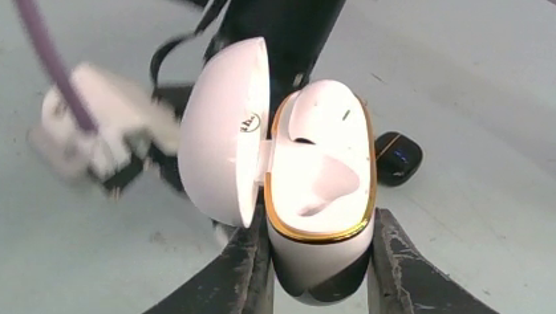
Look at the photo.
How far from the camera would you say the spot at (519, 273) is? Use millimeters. Roughly 441mm.
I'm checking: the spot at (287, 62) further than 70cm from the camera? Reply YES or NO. NO
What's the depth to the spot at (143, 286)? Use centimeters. 40.9cm from the camera.
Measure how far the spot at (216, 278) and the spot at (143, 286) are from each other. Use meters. About 0.330m.
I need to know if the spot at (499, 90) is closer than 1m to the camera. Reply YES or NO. YES
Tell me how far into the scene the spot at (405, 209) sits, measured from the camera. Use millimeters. Depth: 473mm.
